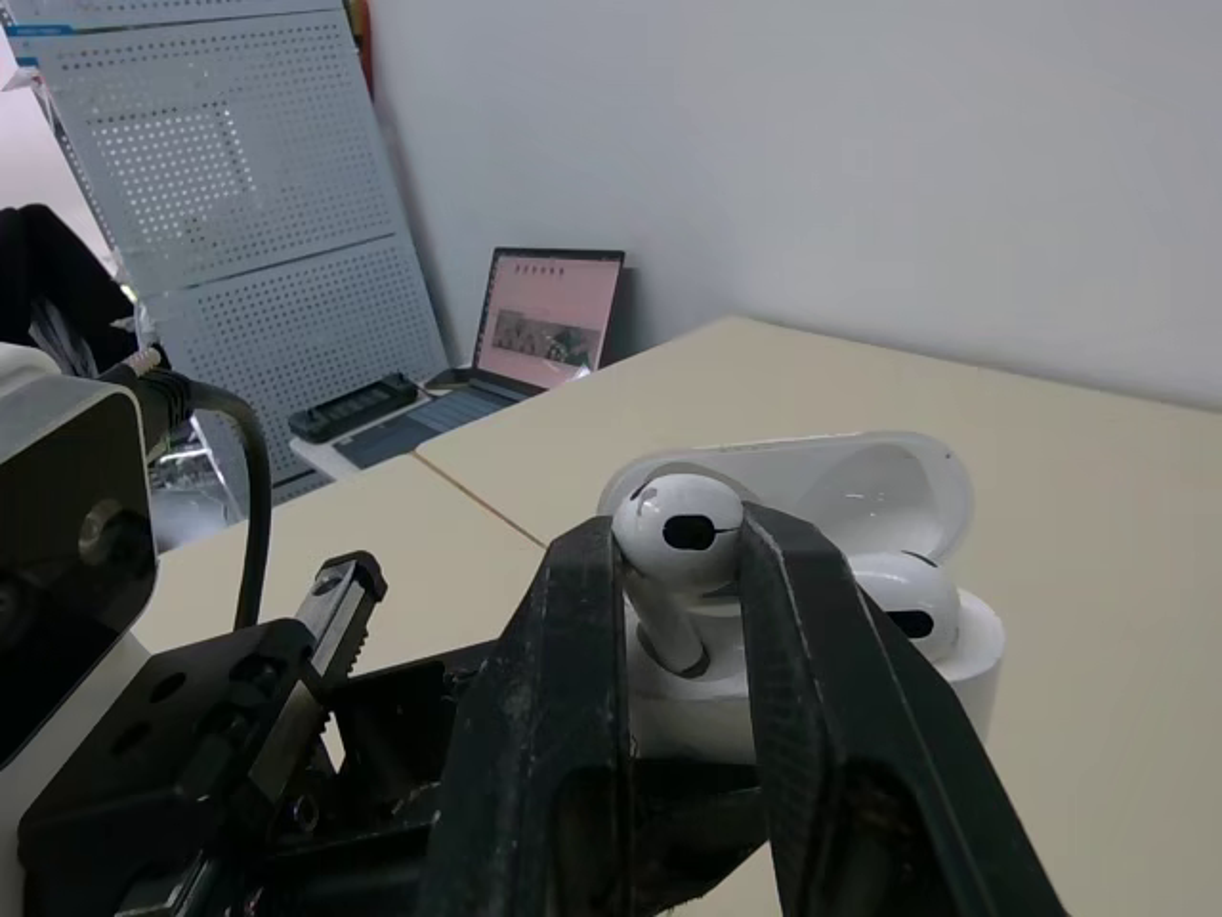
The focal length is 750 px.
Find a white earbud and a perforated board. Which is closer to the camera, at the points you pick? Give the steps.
White earbud: at (678, 526), depth ≈ 9.2 cm
Perforated board: at (212, 213), depth ≈ 115.5 cm
Comparison: 9.2 < 115.5
Closer to the camera: white earbud
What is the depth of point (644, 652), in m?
0.102
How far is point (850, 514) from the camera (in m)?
0.116
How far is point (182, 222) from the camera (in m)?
1.137
